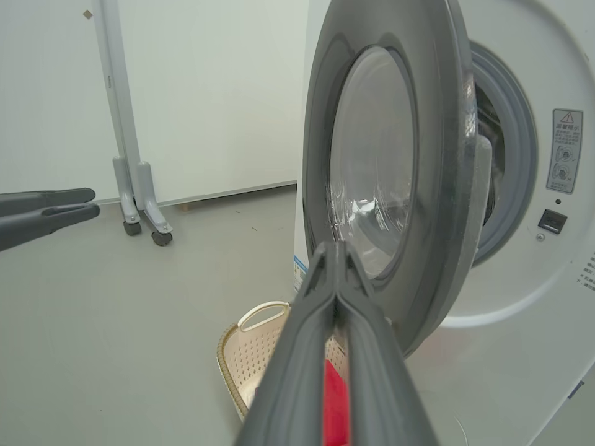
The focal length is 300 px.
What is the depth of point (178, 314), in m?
0.719
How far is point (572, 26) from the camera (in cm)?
21.2
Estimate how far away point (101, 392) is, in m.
0.518
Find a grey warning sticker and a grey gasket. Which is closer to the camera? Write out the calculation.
Grey warning sticker: at (566, 151), depth ≈ 24.3 cm
Grey gasket: at (514, 155), depth ≈ 27.9 cm
Comparison: 24.3 < 27.9
Closer: grey warning sticker
